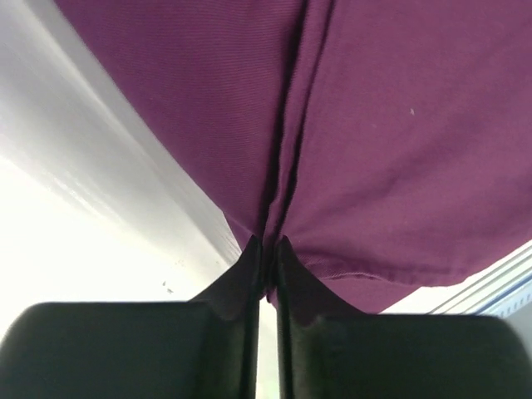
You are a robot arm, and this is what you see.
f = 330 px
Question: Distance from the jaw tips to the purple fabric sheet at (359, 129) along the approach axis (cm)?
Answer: Close to 4.3 cm.

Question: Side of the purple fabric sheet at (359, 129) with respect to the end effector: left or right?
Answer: Hmm, right.

